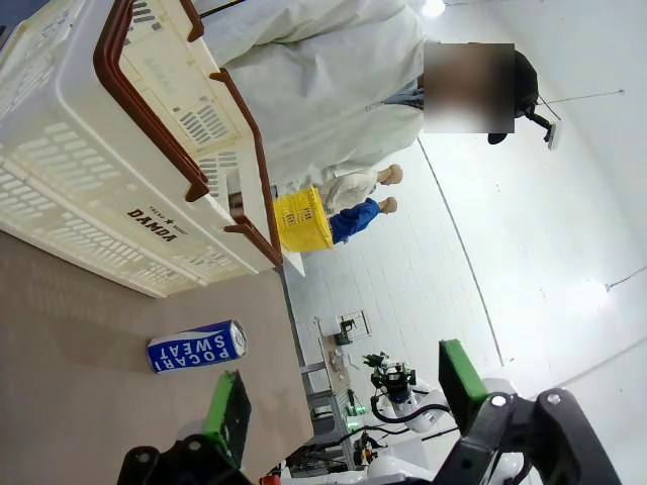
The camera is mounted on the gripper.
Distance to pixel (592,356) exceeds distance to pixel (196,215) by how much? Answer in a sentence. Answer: Compared with pixel (196,215), pixel (592,356) is farther from the lens by 3.05 meters.
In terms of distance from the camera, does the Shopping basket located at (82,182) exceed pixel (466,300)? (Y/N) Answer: N.
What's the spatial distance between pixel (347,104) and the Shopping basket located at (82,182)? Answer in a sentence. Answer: A straight line from pixel (347,104) to the Shopping basket located at (82,182) would be 0.66 meters long.
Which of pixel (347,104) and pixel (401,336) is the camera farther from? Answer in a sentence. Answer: In this photo, of pixel (347,104) and pixel (401,336), the more distant one is pixel (401,336).
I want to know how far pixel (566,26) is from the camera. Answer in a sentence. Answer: Measured from the camera, pixel (566,26) is 3.20 meters away.
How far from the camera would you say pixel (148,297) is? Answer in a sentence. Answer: The distance between the lens and pixel (148,297) is 0.47 meters.
